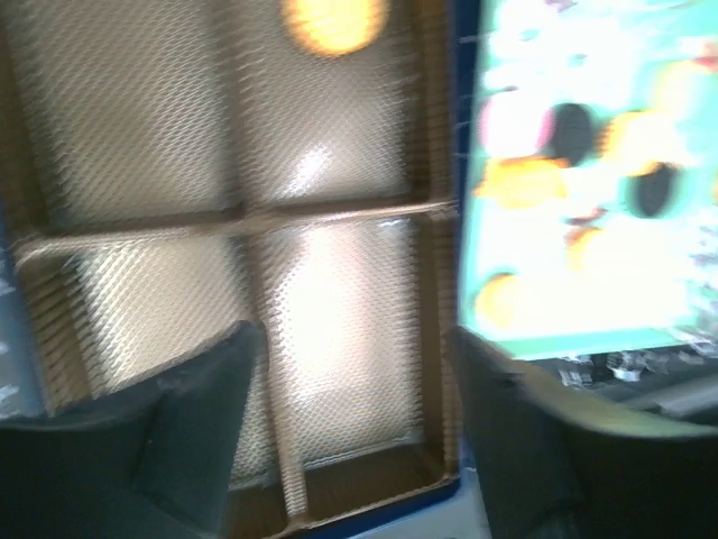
Looking down the gripper's axis, the fingertips are behind the insert at pixel [336, 281] by 9.2cm.
To line up with the insert at pixel [336, 281], the gripper must shift left.
